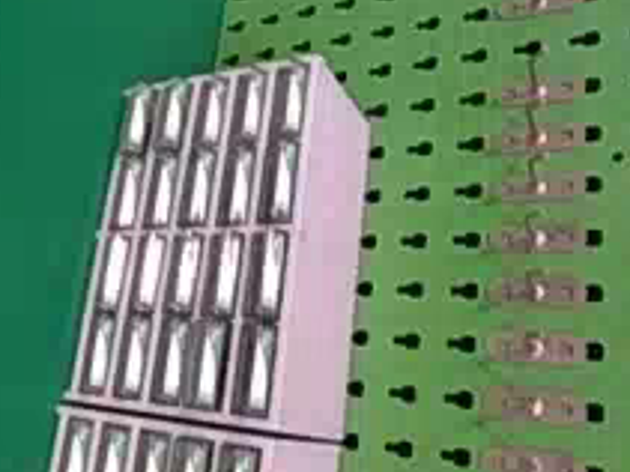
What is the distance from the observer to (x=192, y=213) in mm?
587

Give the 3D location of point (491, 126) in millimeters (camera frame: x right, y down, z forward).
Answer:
(170, -108, 678)

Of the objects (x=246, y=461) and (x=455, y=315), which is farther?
(x=455, y=315)

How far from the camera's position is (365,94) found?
2.443 feet

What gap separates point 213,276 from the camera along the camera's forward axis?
560 mm

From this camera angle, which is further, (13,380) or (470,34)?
(470,34)

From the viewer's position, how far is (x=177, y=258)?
0.58 meters

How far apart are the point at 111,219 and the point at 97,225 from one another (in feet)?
0.06

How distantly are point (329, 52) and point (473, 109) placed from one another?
0.624 feet

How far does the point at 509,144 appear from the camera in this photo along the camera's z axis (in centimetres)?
66.4

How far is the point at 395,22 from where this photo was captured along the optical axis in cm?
75.8

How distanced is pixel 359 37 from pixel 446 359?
0.38 m

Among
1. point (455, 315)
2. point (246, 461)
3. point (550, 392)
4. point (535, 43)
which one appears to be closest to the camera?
point (246, 461)

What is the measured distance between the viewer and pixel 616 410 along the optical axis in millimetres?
561

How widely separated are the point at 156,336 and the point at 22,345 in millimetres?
120

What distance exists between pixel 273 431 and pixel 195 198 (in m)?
0.22

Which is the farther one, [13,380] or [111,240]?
[111,240]

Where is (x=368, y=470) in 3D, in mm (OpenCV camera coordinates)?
(48, 219, 613)

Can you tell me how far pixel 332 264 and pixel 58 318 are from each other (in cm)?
26.4

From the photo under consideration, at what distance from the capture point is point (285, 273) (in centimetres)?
53.6

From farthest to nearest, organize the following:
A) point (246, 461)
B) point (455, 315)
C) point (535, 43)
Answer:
point (535, 43) → point (455, 315) → point (246, 461)

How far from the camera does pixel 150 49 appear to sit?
2.360ft

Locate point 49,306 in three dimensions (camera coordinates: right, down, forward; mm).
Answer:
(-246, 65, 567)
